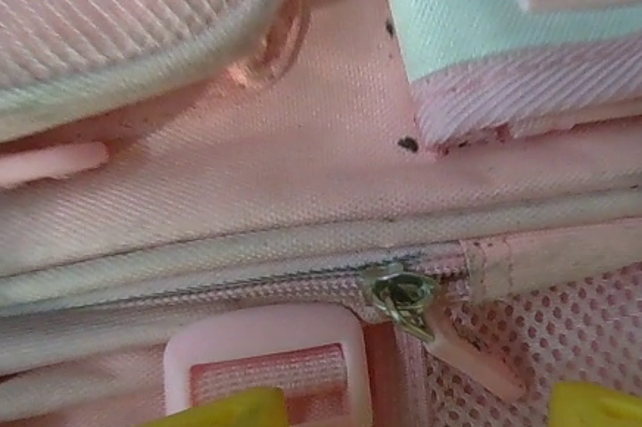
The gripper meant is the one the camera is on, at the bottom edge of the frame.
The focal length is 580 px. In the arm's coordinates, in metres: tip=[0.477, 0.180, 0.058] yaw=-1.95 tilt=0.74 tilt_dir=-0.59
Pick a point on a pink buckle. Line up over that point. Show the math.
Pink buckle: pixel (304, 349)
Where the gripper would land: (398, 406)
Gap right in the image ≈ -0.017 m
Gap up in the image ≈ 0.010 m
Image right, in the arm's axes = (cos(yaw), sin(yaw)) = (cos(-1.95), sin(-1.95)) = (-0.370, -0.929)
Image up, in the arm's axes = (-sin(yaw), cos(yaw)) = (0.929, -0.370)
Move = gap right * image right + gap up * image up = -0.017 * (-0.370, -0.929) + 0.010 * (0.929, -0.370) = (0.016, 0.012) m
Goal = tip + move = (0.477, 0.180) + (0.016, 0.012) = (0.493, 0.192) m
Length of the move = sqrt(0.016^2 + 0.012^2) = 0.02000 m
Lined up to begin with (within 0.02 m)? 0.02000 >= 0.02, so no
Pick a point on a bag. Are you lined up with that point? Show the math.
Bag: pixel (146, 252)
Where the gripper would land: (398, 406)
Gap right in the image ≈ -0.044 m
Gap up in the image ≈ 0.027 m
Image right, in the arm's axes = (cos(yaw), sin(yaw)) = (cos(-1.95), sin(-1.95)) = (-0.370, -0.929)
Image up, in the arm's axes = (-sin(yaw), cos(yaw)) = (0.929, -0.370)
Move = gap right * image right + gap up * image up = -0.044 * (-0.370, -0.929) + 0.027 * (0.929, -0.370) = (0.041, 0.031) m
Goal = tip + move = (0.477, 0.180) + (0.041, 0.031) = (0.518, 0.211) m
Length of the move = sqrt(0.041^2 + 0.031^2) = 0.051 m
Lined up (within 0.02 m)? 0.051 >= 0.02, so no
